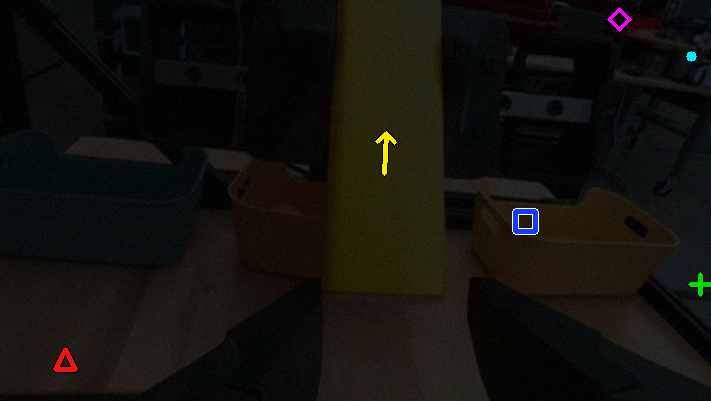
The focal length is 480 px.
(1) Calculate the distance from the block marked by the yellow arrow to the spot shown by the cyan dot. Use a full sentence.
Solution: Taking depth into account, the block marked by the yellow arrow and the spot shown by the cyan dot are 13.0 ft apart.
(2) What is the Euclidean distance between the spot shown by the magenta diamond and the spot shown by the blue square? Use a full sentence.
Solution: The estimated distance from the spot shown by the blue square to the spot shown by the magenta diamond is 13.2 ft.
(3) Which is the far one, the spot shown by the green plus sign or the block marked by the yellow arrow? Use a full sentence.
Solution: Of the spot shown by the green plus sign and the block marked by the yellow arrow, the one farther from the camera is the spot shown by the green plus sign.
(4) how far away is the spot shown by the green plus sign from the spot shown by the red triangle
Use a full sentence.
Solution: Going straight from the spot shown by the red triangle to the spot shown by the green plus sign covers 9.0 ft.
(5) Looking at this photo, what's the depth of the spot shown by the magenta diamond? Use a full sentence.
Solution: From the lens, the spot shown by the magenta diamond is about 12.6 ft away.
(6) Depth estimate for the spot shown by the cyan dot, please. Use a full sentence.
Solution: The scene depth at the spot shown by the cyan dot is 10.6 ft.
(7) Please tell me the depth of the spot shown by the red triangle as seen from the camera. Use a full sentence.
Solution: The spot shown by the red triangle is at a depth of 1.1 ft.
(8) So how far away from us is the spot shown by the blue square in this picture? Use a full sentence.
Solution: The distance from the camera to the spot shown by the blue square is 2.0 ft.
